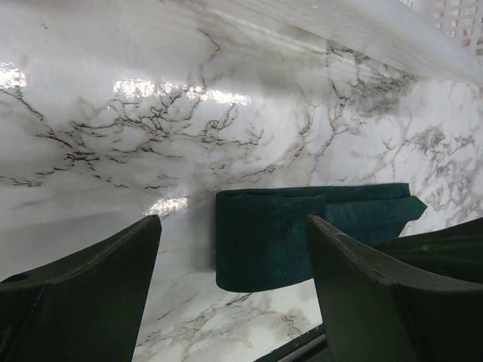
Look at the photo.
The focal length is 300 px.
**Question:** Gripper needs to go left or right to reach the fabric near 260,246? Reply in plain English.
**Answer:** Hmm, right.

